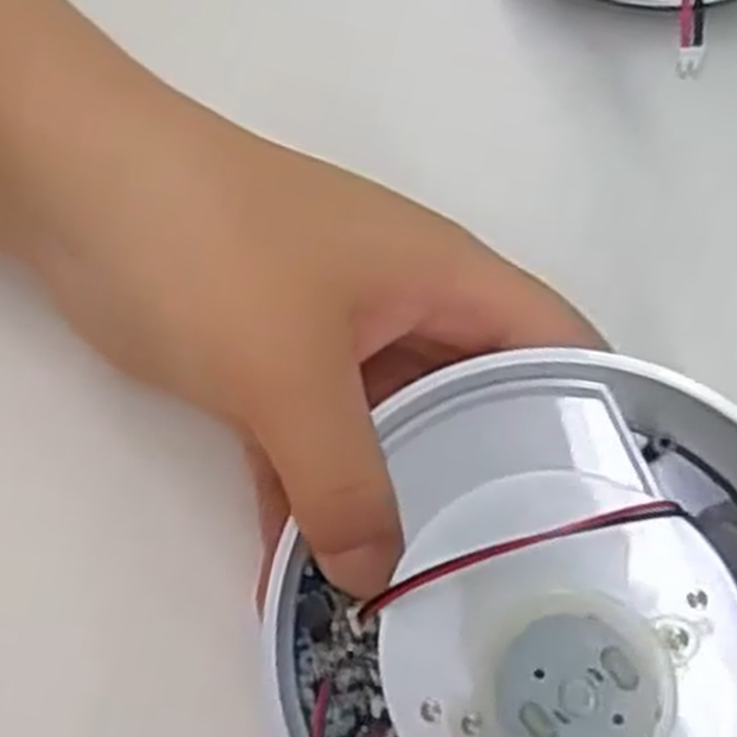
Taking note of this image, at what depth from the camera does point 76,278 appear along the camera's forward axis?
0.22m

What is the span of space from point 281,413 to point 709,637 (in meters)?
0.08

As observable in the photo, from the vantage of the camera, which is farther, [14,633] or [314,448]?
[14,633]

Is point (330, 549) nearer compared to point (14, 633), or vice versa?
point (330, 549)

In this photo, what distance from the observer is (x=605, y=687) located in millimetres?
172

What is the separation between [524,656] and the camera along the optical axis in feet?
0.57

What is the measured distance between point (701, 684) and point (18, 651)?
0.15 metres

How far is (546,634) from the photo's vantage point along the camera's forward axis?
175 mm

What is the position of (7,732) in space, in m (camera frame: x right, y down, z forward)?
(-0.081, 0.081, 0.243)

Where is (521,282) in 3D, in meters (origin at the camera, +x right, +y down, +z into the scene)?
(0.032, -0.018, 0.230)

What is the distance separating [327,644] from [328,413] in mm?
52

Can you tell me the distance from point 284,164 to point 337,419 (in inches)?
2.11

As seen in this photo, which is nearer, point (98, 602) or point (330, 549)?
point (330, 549)

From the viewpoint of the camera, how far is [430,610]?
199 millimetres

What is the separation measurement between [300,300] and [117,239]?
0.04m

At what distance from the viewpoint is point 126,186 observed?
7.84 inches

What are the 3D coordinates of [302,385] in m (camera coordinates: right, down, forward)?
(-0.012, 0.003, 0.198)

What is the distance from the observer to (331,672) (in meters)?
0.22

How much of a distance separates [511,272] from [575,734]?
9.6cm

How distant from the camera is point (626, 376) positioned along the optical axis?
211 millimetres

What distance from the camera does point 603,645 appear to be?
0.17 meters
